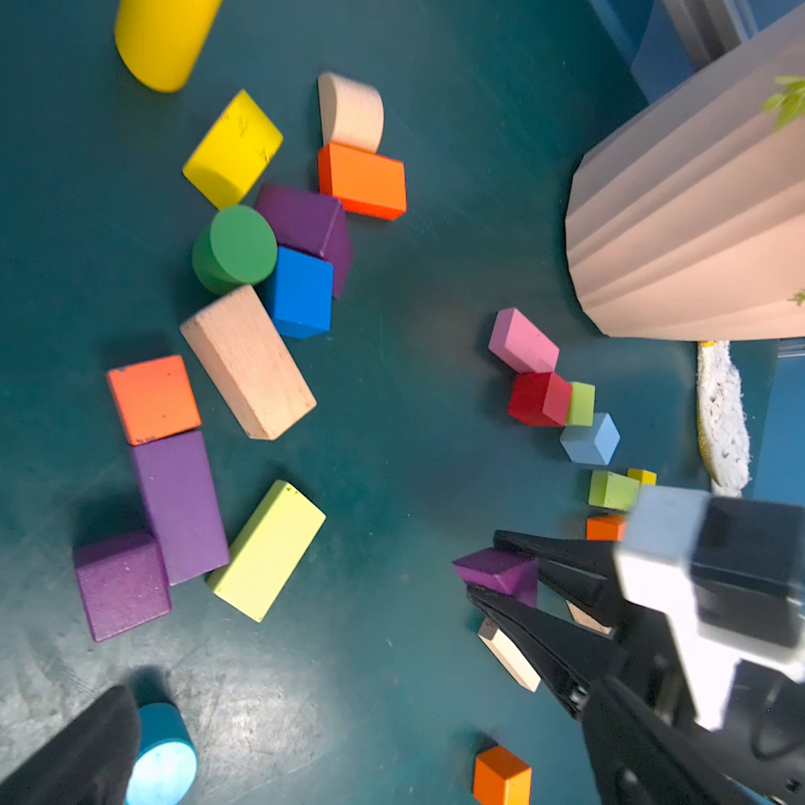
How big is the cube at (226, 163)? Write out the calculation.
Real size ≈ 4.6 cm
Edges: (203, 195), (264, 113)
Size in the image = √((264 - 203)² + (195 - 113)²) = 102 px
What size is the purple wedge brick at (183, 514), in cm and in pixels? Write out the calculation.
Real size ≈ 6.0 cm
Edges: (165, 439), (199, 575)
Size in the image = √((199 - 165)² + (575 - 439)²) = 140 px
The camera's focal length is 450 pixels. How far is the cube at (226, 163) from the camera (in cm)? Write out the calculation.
Depth = focal length · real size / size in the image = 450 · 4.6 / 102 = 20.3 cm
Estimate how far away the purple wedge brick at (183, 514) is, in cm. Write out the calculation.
Depth = focal length · real size / size in the image = 450 · 6.0 / 140 = 19.3 cm
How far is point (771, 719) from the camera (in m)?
0.175
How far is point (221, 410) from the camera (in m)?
0.221
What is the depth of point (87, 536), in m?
0.193
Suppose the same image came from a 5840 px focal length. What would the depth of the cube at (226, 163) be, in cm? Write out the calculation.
Depth = focal length · real size / size in the image = 5840 · 4.6 / 102 = 263.4 cm
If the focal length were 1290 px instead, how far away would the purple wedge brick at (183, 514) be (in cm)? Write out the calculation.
Depth = focal length · real size / size in the image = 1290 · 6.0 / 140 = 55.3 cm
